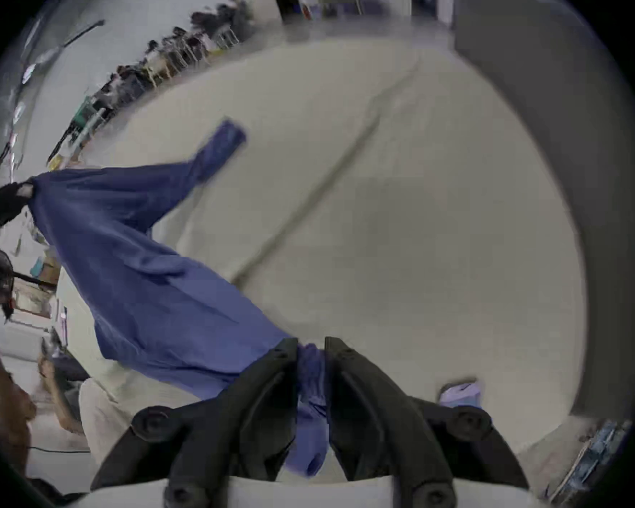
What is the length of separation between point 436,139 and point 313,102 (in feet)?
1.124

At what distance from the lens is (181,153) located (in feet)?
1.581

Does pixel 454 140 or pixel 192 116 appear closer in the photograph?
pixel 454 140

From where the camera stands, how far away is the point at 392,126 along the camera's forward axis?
0.415 metres

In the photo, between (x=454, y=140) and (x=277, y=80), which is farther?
(x=277, y=80)

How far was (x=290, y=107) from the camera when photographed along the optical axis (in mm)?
479

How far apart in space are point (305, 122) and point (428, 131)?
30.7cm

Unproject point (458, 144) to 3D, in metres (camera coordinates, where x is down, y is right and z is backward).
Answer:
(-0.270, 0.353, -0.384)

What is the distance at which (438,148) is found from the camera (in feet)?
1.269

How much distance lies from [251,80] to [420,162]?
0.758 metres

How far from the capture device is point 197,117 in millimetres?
556

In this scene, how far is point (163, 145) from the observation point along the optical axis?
52.9cm

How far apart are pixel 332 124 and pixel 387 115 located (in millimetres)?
149

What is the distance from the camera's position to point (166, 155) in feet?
1.628

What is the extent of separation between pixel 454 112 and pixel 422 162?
29.1cm

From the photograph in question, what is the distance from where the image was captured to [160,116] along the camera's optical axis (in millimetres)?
673

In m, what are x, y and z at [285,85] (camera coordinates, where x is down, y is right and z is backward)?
(-0.584, -0.103, -0.548)

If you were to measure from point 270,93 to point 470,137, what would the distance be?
62.3cm

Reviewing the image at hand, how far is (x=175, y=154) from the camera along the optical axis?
1.603ft

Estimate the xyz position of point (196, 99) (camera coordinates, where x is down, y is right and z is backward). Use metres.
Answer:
(-0.717, -0.547, -0.652)
